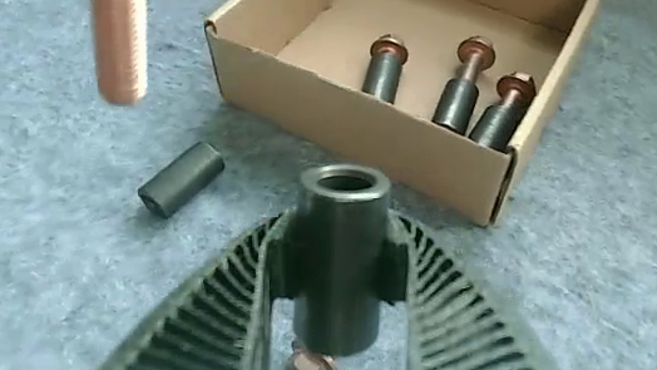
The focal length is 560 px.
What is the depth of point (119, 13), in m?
0.11
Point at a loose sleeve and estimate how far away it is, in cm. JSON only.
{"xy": [181, 179], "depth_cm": 24.3}
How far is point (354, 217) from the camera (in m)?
0.11
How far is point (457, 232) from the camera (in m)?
0.25
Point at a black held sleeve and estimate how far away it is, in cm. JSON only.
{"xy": [340, 255], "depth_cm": 11.3}
